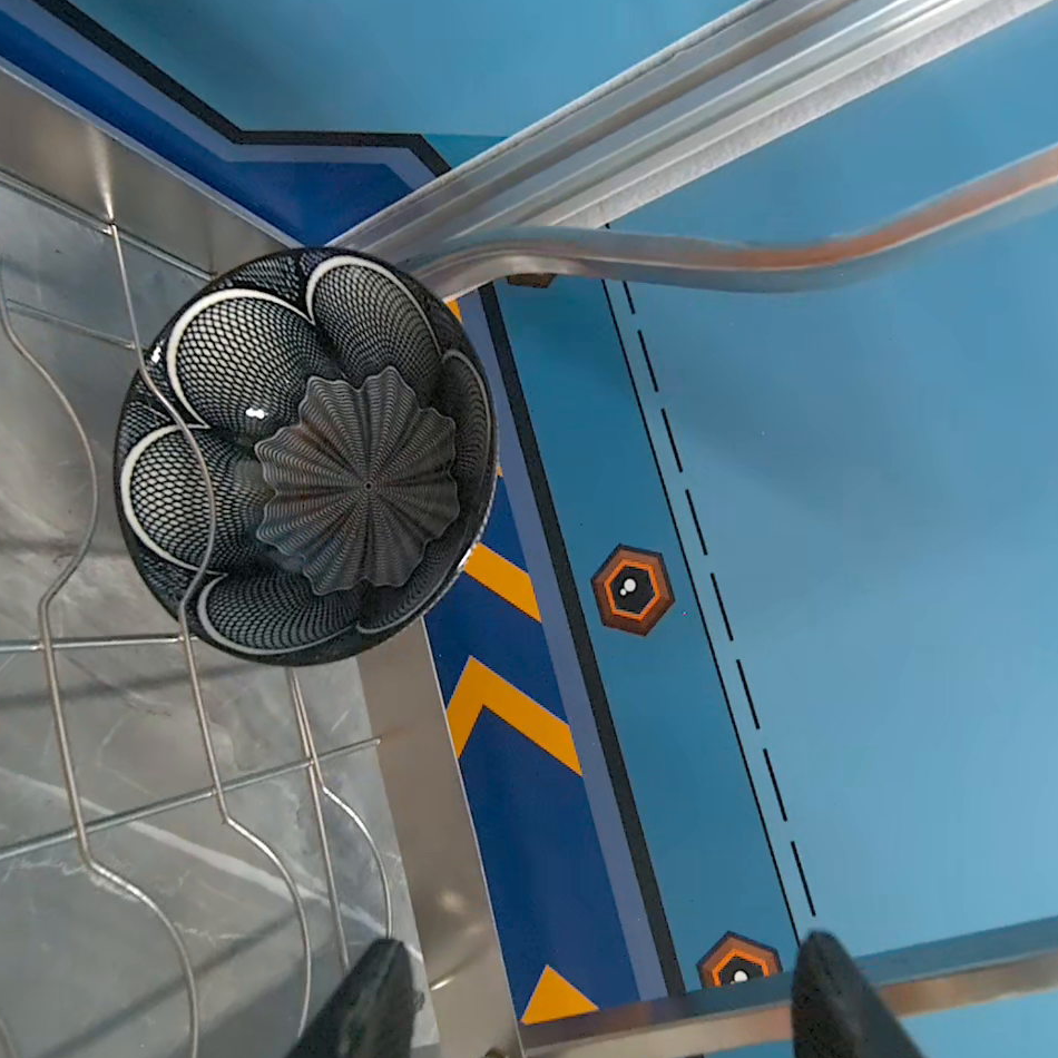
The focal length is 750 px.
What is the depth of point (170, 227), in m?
0.238
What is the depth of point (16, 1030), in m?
0.181
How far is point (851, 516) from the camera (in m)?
0.380
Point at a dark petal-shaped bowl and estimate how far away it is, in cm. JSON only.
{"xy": [313, 316], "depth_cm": 24.0}
